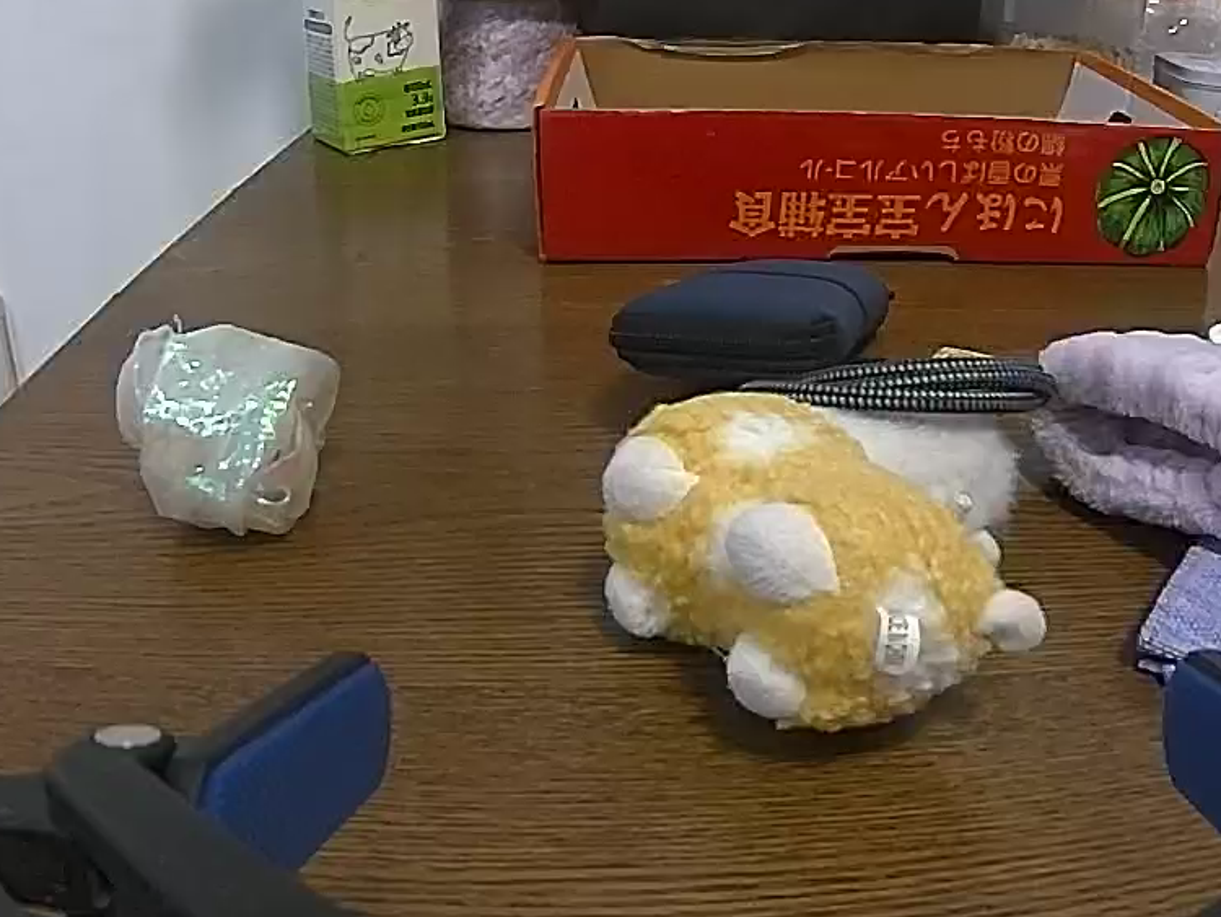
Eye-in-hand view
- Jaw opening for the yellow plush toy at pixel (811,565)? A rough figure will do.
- 6cm
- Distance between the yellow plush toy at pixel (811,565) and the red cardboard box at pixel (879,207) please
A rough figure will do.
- 34cm
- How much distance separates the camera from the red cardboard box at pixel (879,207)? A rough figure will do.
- 54cm
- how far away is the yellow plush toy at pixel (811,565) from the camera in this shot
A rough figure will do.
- 23cm
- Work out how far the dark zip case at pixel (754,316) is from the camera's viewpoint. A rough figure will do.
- 36cm
